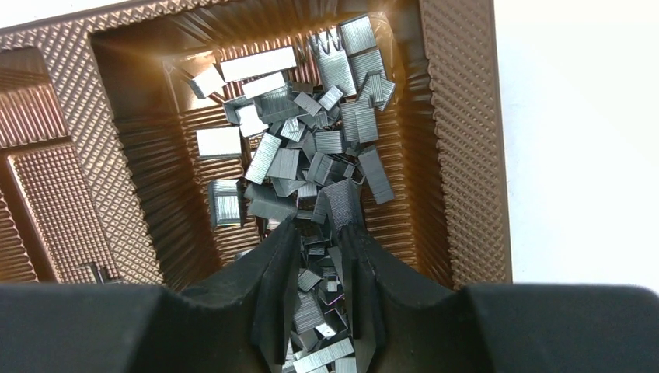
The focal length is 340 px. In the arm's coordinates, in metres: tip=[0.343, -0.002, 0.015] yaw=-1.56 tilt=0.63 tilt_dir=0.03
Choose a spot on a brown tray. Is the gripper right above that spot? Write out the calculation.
Brown tray: pixel (106, 176)
Going straight down, the gripper lands at: (320, 224)
Error right in the picture ~ -0.071 m
Error up in the picture ~ 0.030 m
Picture right, in the arm's axes = (cos(yaw), sin(yaw)) = (cos(-1.56), sin(-1.56)) = (0.011, -1.000)
Picture up, in the arm's axes = (-sin(yaw), cos(yaw)) = (1.000, 0.011)
Move = error right * picture right + error up * picture up = -0.071 * (0.011, -1.000) + 0.030 * (1.000, 0.011) = (0.029, 0.071) m
Target = tip + move = (0.343, -0.002) + (0.029, 0.071) = (0.372, 0.069) m
Distance to move = sqrt(0.029**2 + 0.071**2) = 0.077 m
Lined up (within 0.02 m)? 0.077 >= 0.02, so no
